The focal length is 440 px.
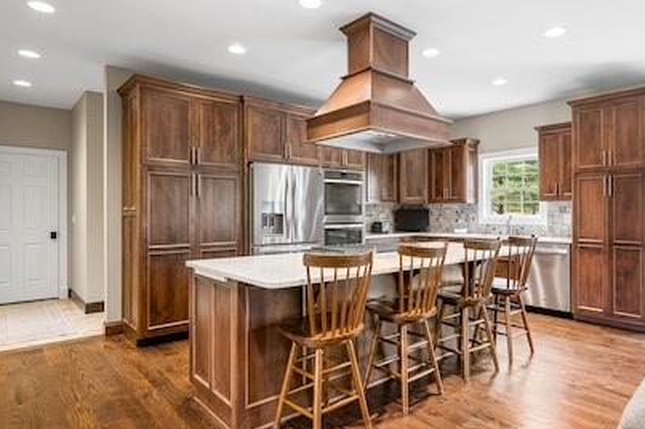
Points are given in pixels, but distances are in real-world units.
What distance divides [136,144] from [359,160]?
2622 millimetres

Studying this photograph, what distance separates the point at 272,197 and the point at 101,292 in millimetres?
2534

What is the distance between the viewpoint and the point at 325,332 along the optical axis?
7.54 ft

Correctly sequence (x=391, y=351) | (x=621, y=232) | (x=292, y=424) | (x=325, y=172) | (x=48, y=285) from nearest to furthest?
(x=292, y=424) → (x=391, y=351) → (x=621, y=232) → (x=325, y=172) → (x=48, y=285)

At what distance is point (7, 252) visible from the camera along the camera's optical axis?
610 centimetres

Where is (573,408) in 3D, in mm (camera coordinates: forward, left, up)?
(2579, -1548, -1193)

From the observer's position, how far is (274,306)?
255cm

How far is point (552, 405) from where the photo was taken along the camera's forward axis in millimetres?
2635

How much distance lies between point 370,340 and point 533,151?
13.0 ft

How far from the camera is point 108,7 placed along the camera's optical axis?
323 centimetres

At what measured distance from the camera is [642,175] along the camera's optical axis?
4.03m

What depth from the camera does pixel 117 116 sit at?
15.1 feet

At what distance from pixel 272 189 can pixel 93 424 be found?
8.70ft

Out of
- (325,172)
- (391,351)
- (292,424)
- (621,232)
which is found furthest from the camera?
(325,172)

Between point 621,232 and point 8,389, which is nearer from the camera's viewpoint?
point 8,389

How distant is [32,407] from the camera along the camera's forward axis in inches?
117

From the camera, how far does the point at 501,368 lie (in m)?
3.28

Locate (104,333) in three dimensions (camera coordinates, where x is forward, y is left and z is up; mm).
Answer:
(4561, 2084, -1158)

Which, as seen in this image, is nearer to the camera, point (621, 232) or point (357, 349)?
point (357, 349)

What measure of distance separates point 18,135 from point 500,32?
5989mm

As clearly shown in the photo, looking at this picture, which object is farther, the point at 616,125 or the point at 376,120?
the point at 616,125

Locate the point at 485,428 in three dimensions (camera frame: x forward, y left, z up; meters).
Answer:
(2.41, -0.92, -1.20)

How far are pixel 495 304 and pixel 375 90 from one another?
2078 millimetres
